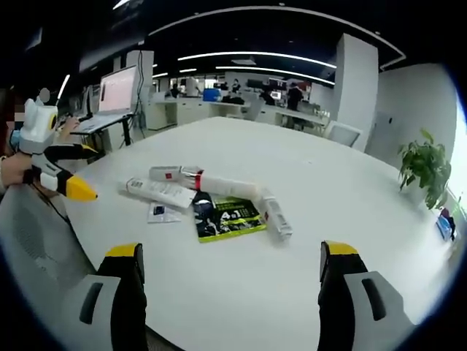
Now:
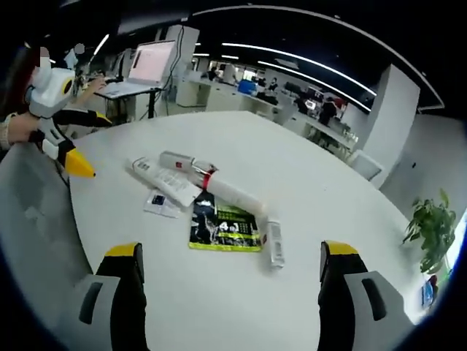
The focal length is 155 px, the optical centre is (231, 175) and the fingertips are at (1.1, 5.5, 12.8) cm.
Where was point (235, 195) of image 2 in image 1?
[227, 186]
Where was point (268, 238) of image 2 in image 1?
[270, 213]
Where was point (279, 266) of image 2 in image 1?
[288, 234]
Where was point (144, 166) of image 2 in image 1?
[138, 183]
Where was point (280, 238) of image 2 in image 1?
[280, 210]
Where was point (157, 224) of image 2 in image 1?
[164, 231]
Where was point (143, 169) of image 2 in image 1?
[137, 186]
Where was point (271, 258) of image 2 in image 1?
[277, 229]
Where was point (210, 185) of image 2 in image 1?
[202, 184]
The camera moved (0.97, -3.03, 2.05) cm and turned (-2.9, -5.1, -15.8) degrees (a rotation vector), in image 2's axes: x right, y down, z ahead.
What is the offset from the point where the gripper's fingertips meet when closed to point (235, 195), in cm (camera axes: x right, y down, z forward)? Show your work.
Same point in image 1: (227, 186)
Lens distortion: small
Without the rotation = (227, 186) rotated by (2.9, 5.1, 15.8) degrees = (239, 179)
Parallax in y = 179 - 195 = -16 px
Pixels from centre = 179 - 175 = 4 px
Depth = (focal length * move down - pixels from centre * move ahead) / parallax = (155 * (-3.03) - 4 * 2.05) / (-16) = (-469.65 - 8.2) / (-16) = -477.85 / (-16) = 29.9 cm
Right of the camera = (x - centre x) * depth / focal length = (235 - 231) * 29.9 / 155 = 0.8 cm
Down from the camera = (y - centre y) * depth / focal length = (195 - 175) * 29.9 / 155 = 3.9 cm
Offset = (right, down, depth) - fingertips = (0.8, 3.9, 29.9) - (1.1, 5.5, 12.8) = (-0.3, -1.6, 17.1) cm
Would closing now pinch that exact spot? no
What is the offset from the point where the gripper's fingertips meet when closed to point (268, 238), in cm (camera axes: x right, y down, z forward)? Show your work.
Same point in image 1: (270, 213)
Lens distortion: too large to triangulate
Estimated depth ~ 22.7 cm
Right of the camera ~ 6.0 cm
Down from the camera ~ 10.0 cm
Offset = (right, down, depth) - fingertips = (6.0, 10.0, 22.7) - (1.1, 5.5, 12.8) = (4.9, 4.5, 9.9) cm
Would closing now pinch that exact spot? no
